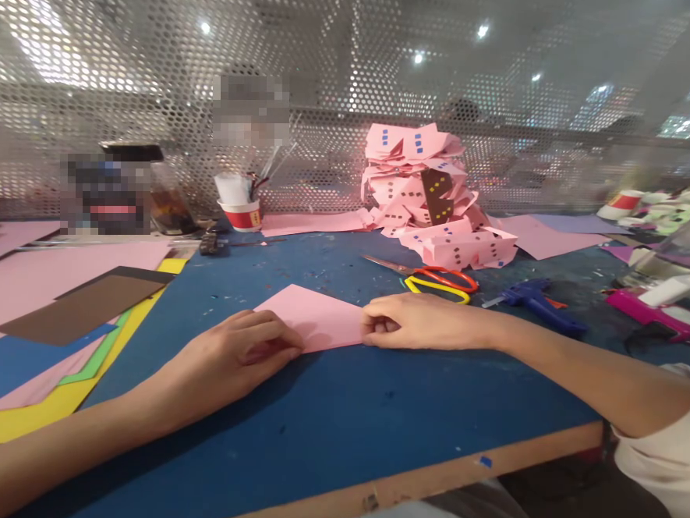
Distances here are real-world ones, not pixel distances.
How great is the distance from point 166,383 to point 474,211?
22.49 inches

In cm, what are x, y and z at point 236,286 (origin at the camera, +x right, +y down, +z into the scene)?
(-14.9, 5.2, 35.8)

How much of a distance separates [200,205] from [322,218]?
258 millimetres

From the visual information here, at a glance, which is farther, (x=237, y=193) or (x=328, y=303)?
(x=237, y=193)

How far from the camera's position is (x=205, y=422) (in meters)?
0.196

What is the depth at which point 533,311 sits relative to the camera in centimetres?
29.8

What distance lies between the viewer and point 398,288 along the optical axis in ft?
1.166

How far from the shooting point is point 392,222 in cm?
50.1

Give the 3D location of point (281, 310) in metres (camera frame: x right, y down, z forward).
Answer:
(-0.078, 0.087, 0.314)

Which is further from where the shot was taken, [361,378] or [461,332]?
[361,378]

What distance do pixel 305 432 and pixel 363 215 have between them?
50.7cm

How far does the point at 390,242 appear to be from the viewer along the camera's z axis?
19.16 inches

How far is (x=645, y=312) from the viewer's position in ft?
0.915

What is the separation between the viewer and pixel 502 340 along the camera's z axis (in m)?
0.178

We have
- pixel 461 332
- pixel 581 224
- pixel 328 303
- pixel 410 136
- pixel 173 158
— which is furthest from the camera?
pixel 581 224

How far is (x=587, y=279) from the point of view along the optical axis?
0.383 meters

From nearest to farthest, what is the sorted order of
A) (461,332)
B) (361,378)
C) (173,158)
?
(461,332) < (361,378) < (173,158)

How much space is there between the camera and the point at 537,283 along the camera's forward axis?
335 millimetres

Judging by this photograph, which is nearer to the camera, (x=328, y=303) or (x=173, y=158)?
(x=328, y=303)

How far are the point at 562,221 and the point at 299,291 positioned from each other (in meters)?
0.757

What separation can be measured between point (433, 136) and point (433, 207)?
5.92 inches

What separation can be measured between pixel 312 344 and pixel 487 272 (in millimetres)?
328

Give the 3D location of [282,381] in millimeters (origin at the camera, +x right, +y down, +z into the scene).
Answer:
(-57, 150, 227)
